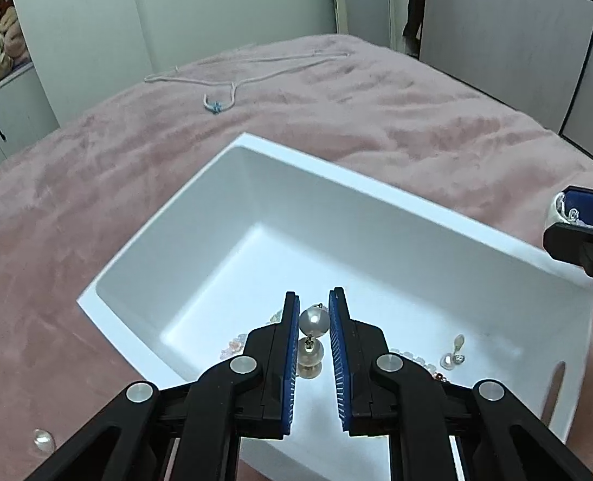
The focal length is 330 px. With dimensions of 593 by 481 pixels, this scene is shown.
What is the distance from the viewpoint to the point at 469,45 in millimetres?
1271

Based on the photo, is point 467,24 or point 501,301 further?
point 467,24

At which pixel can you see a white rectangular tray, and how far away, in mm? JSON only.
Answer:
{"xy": [413, 218], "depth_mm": 201}

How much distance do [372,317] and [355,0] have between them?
1514 millimetres

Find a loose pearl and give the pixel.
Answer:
(43, 441)

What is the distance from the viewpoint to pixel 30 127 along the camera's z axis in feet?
3.28

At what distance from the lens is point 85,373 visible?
0.23 meters

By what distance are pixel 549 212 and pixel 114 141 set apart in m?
0.51

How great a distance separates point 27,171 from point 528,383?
0.71m

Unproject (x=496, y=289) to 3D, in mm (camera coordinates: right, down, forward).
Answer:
(138, 36, 200)

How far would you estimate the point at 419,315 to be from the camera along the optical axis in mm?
259

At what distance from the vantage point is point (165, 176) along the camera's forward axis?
0.37 m

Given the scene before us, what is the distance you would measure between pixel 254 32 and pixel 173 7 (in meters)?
0.36

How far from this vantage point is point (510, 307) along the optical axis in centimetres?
20.4

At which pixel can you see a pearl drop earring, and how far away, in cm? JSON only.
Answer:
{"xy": [311, 323], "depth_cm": 12.3}

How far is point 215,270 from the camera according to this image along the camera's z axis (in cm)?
29.9

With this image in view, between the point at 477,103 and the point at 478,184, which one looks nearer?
the point at 478,184

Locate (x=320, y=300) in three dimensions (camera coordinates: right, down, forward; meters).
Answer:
(0.020, 0.051, 0.277)

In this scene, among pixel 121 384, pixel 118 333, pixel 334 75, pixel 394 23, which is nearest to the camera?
pixel 118 333

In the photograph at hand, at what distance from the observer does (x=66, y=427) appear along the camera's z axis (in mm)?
201
